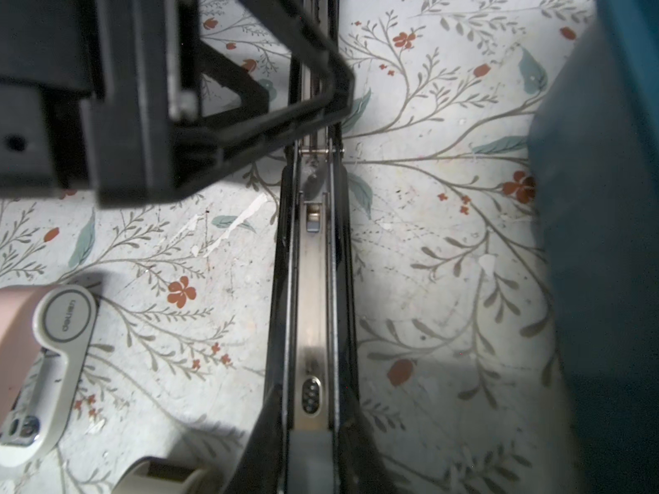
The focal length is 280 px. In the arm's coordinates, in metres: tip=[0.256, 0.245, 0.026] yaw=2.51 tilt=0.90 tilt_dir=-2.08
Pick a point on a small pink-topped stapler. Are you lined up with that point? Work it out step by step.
Small pink-topped stapler: pixel (4, 375)
Spot straight below the gripper: (308, 401)
Gap right in the picture ~ -0.109 m
Gap up in the picture ~ 0.008 m
Picture right, in the arm's axes = (cos(yaw), sin(yaw)) = (cos(2.51), sin(2.51)) = (-0.807, 0.590)
Picture up, in the arm's axes = (-sin(yaw), cos(yaw)) = (-0.590, -0.807)
Move = gap right * picture right + gap up * picture up = -0.109 * (-0.807, 0.590) + 0.008 * (-0.590, -0.807) = (0.083, -0.071) m
New position = tip + move = (0.256, 0.245) + (0.083, -0.071) = (0.339, 0.174) m
Distance to move = sqrt(0.083**2 + (-0.071)**2) = 0.109 m
Lined up (within 0.02 m)? 0.109 >= 0.02, so no
